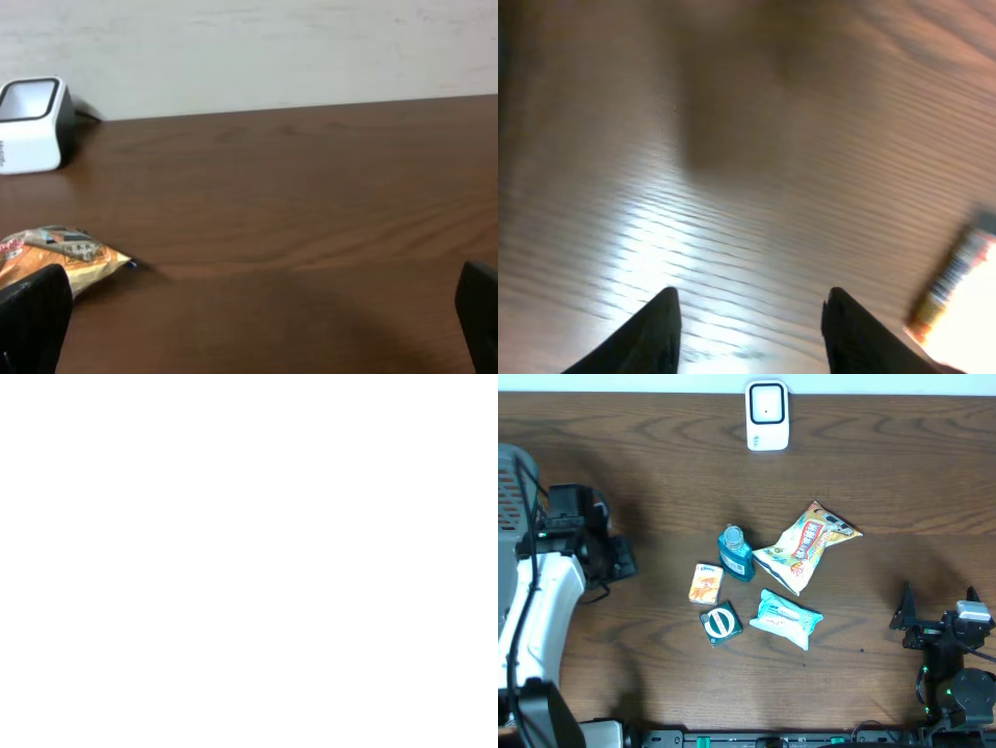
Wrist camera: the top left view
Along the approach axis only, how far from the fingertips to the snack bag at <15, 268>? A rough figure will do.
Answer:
12 cm
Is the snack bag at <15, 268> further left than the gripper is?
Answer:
yes
